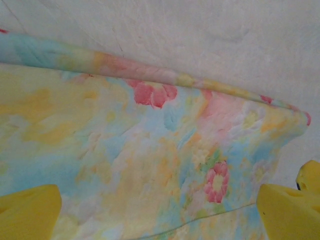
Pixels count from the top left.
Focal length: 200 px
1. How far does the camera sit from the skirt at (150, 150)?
6.2 inches
